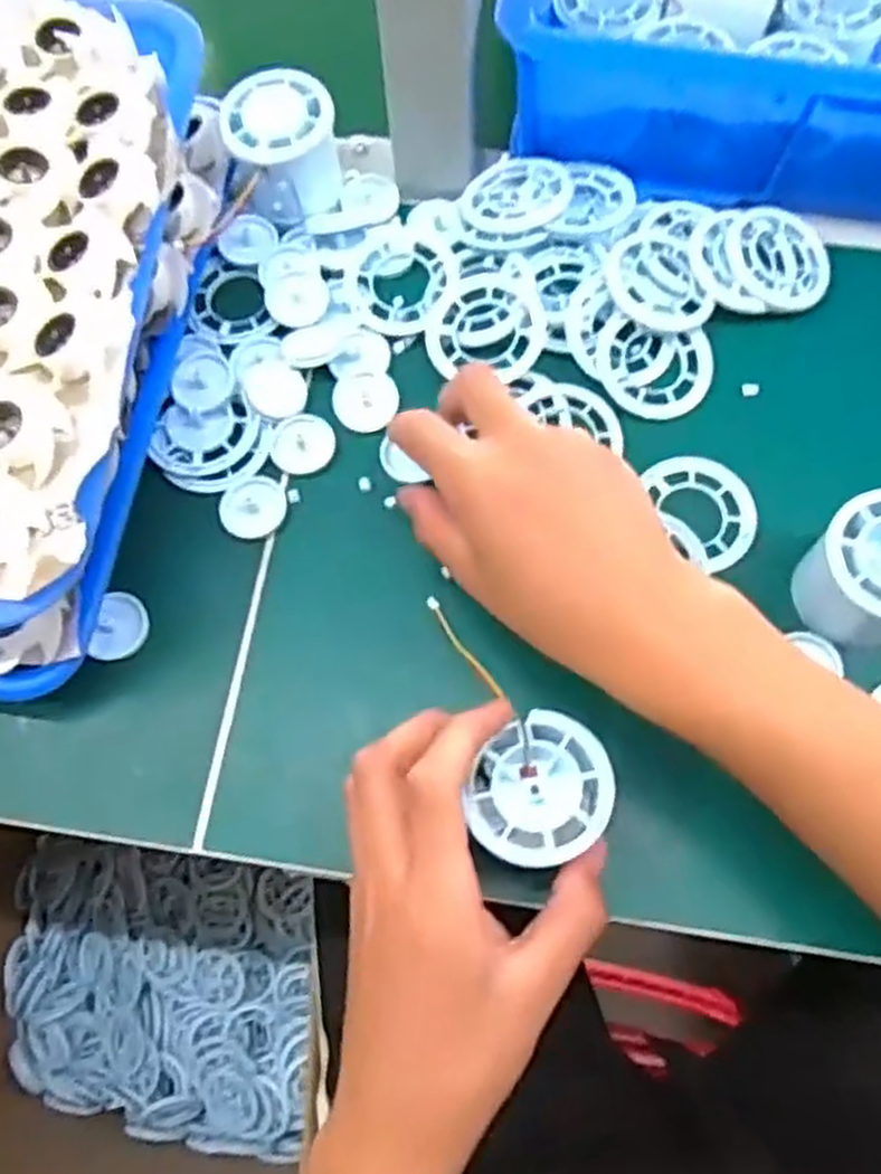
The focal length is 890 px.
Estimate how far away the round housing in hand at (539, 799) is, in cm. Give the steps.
Opposite edges: (539, 709), (539, 870)
Physical size ≈ 6.1 cm
Size in the image = 870 − 709 = 161 px
Distance from the camera = focal length × physical size / size in the image = 890 × 6.1 / 161 = 33.7 cm
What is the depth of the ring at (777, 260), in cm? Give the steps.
Opposite edges: (777, 208), (777, 314)
Physical size ≈ 5.4 cm
Size in the image = 314 − 208 = 106 px
Distance from the camera = focal length × physical size / size in the image = 890 × 5.4 / 106 = 45.3 cm
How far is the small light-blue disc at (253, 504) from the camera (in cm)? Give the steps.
Opposite edges: (218, 508), (288, 508)
Physical size ≈ 3.3 cm
Size in the image = 288 − 218 = 70 px
Distance from the camera = focal length × physical size / size in the image = 890 × 3.3 / 70 = 42.0 cm
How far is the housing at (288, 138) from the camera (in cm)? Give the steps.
Opposite edges: (281, 68), (281, 227)
Physical size ≈ 8.2 cm
Size in the image = 227 − 68 = 159 px
Distance from the camera = focal length × physical size / size in the image = 890 × 8.2 / 159 = 45.9 cm
